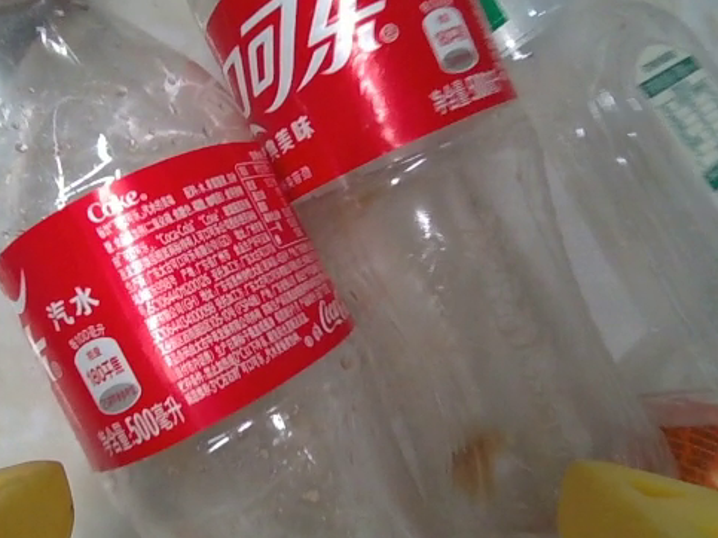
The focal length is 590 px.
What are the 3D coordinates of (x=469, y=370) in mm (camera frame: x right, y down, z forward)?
(34, 32, 184)

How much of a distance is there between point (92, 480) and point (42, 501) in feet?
0.216

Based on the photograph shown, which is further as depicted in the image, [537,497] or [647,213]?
[537,497]

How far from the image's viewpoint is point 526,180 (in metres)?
0.194

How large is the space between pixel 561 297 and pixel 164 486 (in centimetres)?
13.7

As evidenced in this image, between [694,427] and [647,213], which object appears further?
[694,427]

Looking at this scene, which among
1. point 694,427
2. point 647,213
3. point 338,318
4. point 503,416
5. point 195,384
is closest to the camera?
point 195,384

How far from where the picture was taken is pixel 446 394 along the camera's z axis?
7.12 inches

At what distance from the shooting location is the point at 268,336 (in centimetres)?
10.3

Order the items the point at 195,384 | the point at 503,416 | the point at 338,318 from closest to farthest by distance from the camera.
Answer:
the point at 195,384
the point at 338,318
the point at 503,416

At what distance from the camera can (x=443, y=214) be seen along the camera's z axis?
185mm

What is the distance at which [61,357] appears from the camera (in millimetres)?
100

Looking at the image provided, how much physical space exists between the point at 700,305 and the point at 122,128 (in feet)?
0.439

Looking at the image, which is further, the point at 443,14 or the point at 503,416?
the point at 503,416

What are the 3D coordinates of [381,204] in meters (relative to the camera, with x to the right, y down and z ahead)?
(0.006, -0.019, 0.178)

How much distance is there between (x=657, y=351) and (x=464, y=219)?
8.9 centimetres

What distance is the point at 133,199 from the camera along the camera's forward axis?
0.098 m

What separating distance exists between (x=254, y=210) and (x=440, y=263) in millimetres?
88

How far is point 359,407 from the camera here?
0.557 ft

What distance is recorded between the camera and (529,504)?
0.188 meters

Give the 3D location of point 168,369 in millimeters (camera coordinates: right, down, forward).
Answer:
(-32, 17, 96)

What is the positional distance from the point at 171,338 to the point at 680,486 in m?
0.079

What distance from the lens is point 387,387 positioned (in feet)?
0.570
